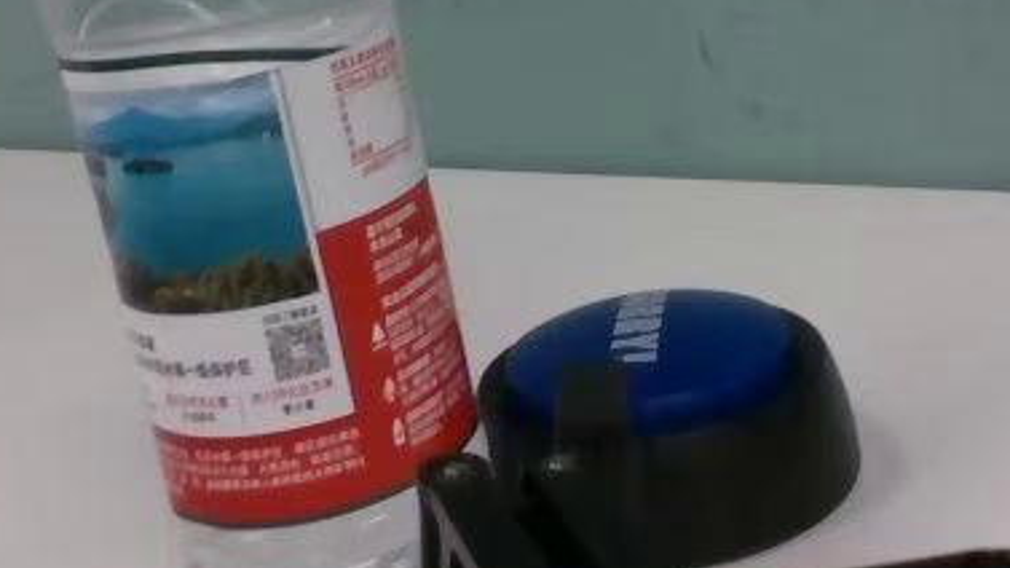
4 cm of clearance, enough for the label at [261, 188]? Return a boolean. False
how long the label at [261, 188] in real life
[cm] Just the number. 8.5
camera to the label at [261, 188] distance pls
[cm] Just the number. 28.2
